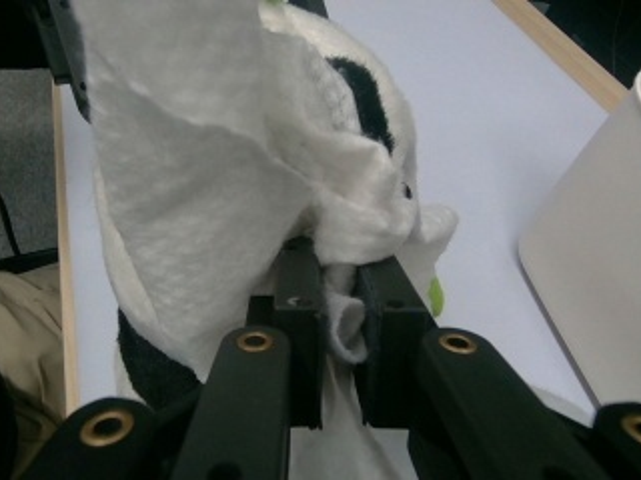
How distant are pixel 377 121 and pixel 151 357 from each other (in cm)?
8.8

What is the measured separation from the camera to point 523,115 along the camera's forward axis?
43.7cm

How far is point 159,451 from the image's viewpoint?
0.056 metres

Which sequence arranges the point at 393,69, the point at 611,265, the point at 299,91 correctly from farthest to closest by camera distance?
the point at 393,69 > the point at 611,265 > the point at 299,91

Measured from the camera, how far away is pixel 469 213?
0.362 meters

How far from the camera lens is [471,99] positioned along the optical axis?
0.445 m

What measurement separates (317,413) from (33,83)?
1720mm

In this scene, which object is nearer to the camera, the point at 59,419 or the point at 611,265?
the point at 611,265

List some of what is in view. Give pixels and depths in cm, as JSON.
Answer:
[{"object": "crumpled white wipe", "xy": [207, 191], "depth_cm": 8.4}]

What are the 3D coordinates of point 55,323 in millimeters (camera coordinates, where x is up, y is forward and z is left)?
(-77, 384, 246)

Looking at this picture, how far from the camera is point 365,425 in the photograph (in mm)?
83

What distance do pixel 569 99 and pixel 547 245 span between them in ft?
0.774

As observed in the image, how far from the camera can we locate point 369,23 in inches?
20.00

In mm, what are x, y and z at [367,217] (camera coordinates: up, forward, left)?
(5, 94, -10)

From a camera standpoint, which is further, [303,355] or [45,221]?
[45,221]

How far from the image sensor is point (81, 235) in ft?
1.050

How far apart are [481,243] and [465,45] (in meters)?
0.270

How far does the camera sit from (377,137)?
0.104 m
